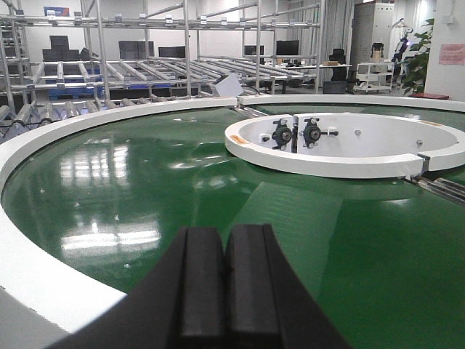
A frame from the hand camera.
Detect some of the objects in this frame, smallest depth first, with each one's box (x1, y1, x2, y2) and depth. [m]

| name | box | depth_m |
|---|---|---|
| white curved barrier | [0, 98, 237, 349] | 0.316 |
| black valve | [272, 119, 293, 150] | 1.162 |
| black valve | [303, 118, 323, 148] | 1.200 |
| white curved barrier | [225, 113, 465, 178] | 1.227 |
| white curved barrier | [238, 94, 465, 112] | 1.471 |

